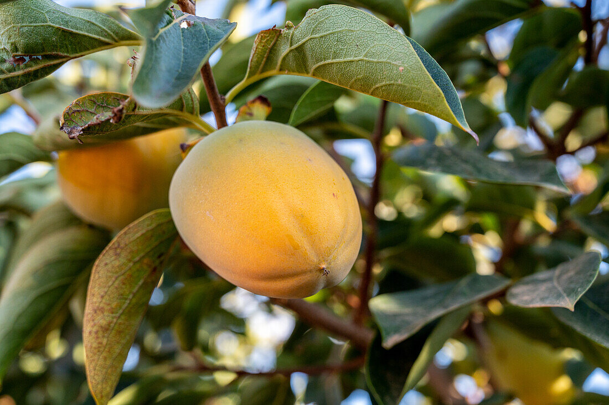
### Is the orange-yellow persimmon seen at (268, 210) more than 200 mm wide, edge to edge?
No.

### Judging from the image, how far is the yellowing leaf seen at (123, 296) from the orange-yellow persimmon seen at (268, 210)? Report lengths in millimeters. Number only.
85

### I need to know which of the green leaf seen at (356, 61) and the yellowing leaf seen at (123, 296) is farther from the camera.
yellowing leaf

### The brown branch seen at (371, 218) and the orange-yellow persimmon seen at (268, 210): which one is nearer to the camera?
orange-yellow persimmon

